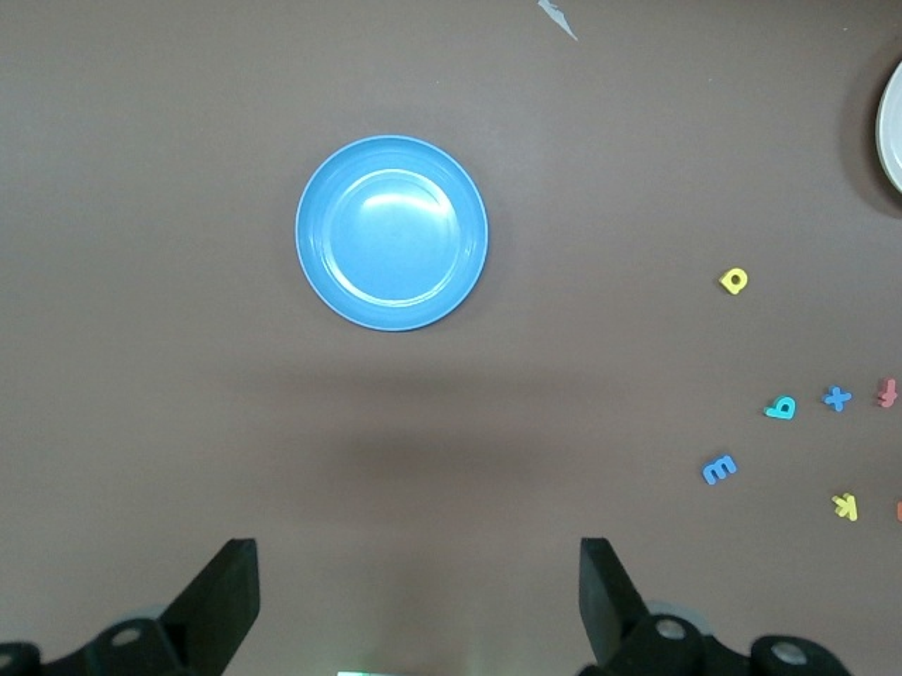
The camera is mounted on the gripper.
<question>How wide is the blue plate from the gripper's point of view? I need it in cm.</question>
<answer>It's about 19.5 centimetres across.</answer>
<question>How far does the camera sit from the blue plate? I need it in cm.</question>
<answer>Estimated at 57.2 centimetres.</answer>
